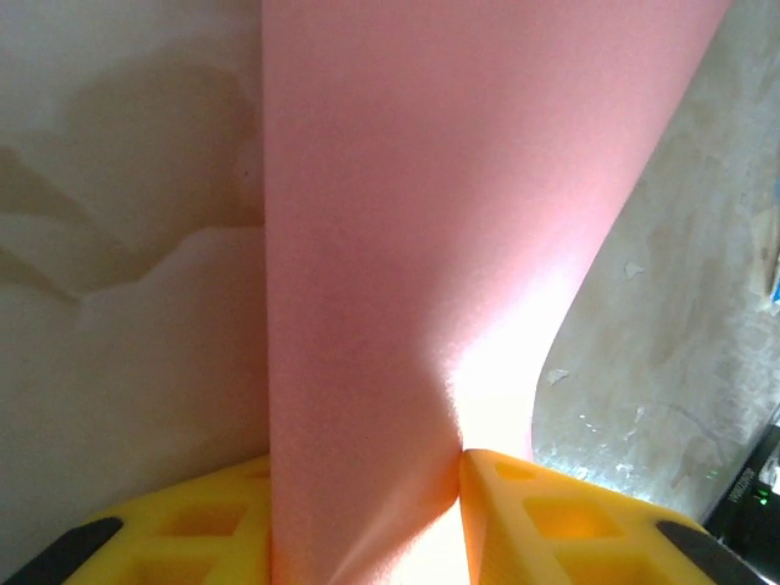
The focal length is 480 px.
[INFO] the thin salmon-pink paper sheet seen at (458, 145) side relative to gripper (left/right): Right.
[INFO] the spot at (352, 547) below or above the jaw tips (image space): Below.
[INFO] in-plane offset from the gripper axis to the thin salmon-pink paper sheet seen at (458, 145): 1.3 cm to the right, then 5.8 cm up.
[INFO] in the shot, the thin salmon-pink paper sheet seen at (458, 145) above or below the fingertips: Above.
